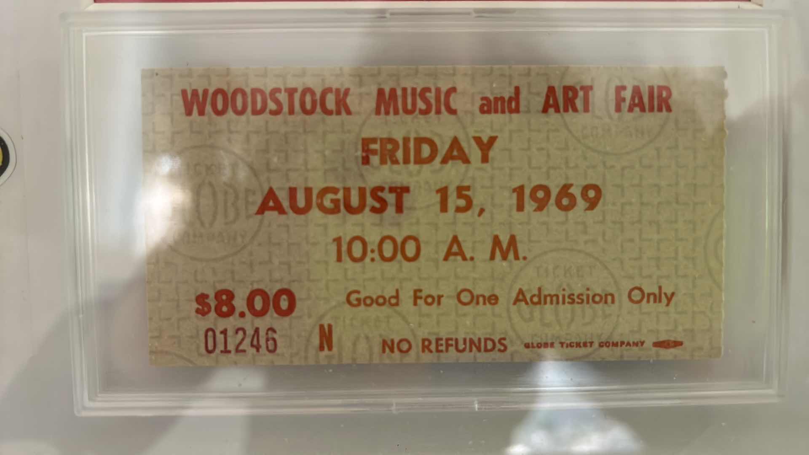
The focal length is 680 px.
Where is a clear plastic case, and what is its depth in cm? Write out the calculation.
Location: (409, 42)
Edge pixels: (70, 207), (778, 197)
Size in pixels = sqrt((778 - 70)**2 + (207 - 197)**2) = 708 px
Physical size ~ 12.4 cm
Distance = focal length * physical size / size in pixels = 680 * 12.4 / 708 = 11.9 cm
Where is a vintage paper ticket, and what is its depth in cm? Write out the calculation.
Location: (433, 212)
Edge pixels: (145, 216), (720, 212)
Size in pixels = sqrt((720 - 145)**2 + (216 - 212)**2) = 575 px
Physical size ~ 10.0 cm
Distance = focal length * physical size / size in pixels = 680 * 10.0 / 575 = 11.8 cm
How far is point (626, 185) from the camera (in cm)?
11.9
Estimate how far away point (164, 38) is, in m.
0.118
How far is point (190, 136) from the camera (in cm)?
11.8
